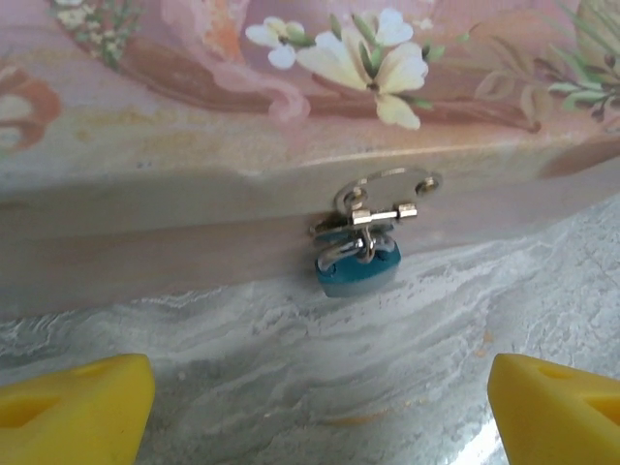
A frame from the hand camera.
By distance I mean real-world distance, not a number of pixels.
- pixel (453, 375) / pixel (506, 399) distance: 5.9 cm
- pixel (367, 110) / pixel (153, 186) distance: 4.0 cm
- pixel (430, 232) / pixel (397, 161) distance: 6.5 cm
